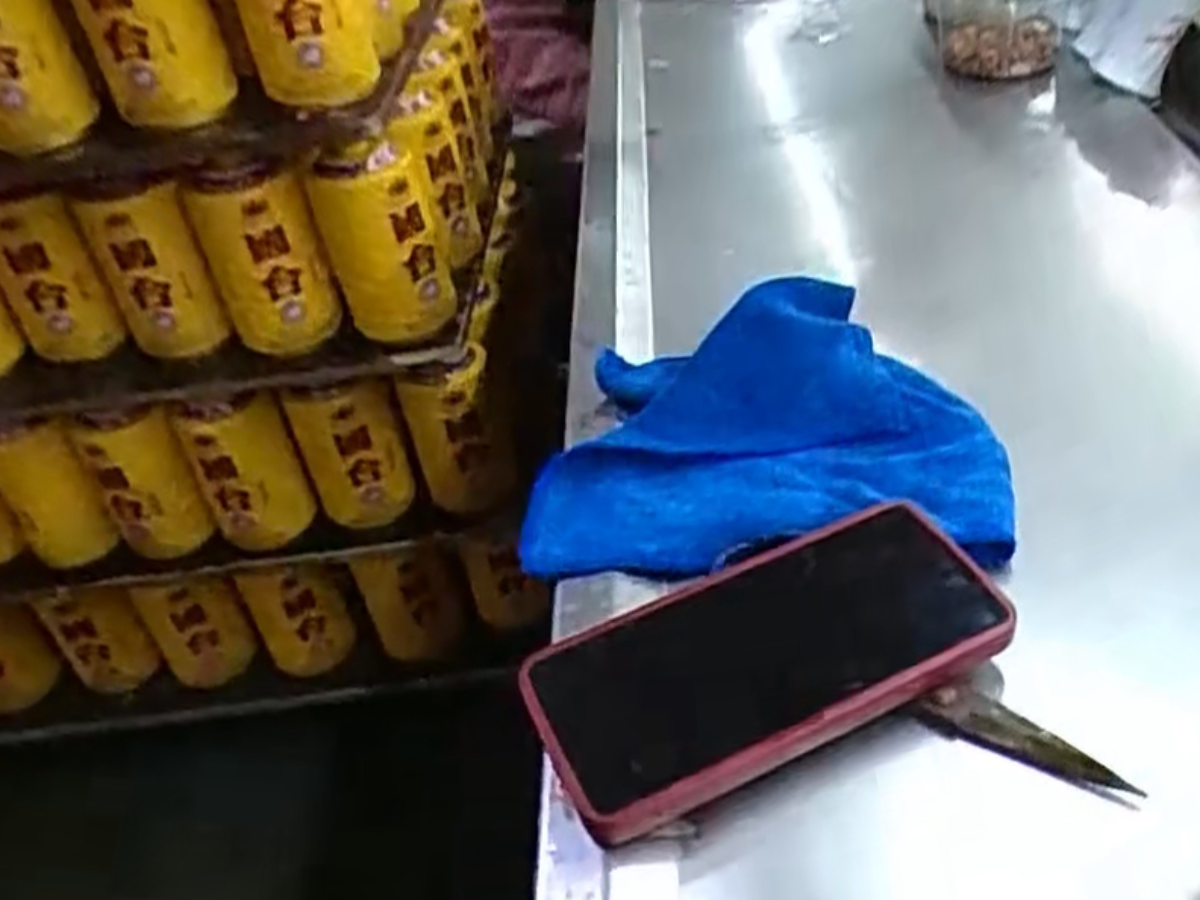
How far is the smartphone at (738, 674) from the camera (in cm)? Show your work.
Edge pixels: (550, 765), (967, 555)
Physical size across the view: about 16.9 cm
Apparent size = sqrt((967 - 550)^2 + (765 - 555)^2) = 467 px
Focal length: about 1160 px
Depth = focal length * physical size / apparent size = 1160 * 16.9 / 467 = 42.0 cm
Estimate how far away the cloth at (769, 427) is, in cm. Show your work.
Edge pixels: (531, 489), (1014, 483)
Physical size across the view: about 22.0 cm
Apparent size = sqrt((1014 - 531)^2 + (489 - 483)^2) = 483 px
Depth = focal length * physical size / apparent size = 1160 * 22.0 / 483 = 52.8 cm
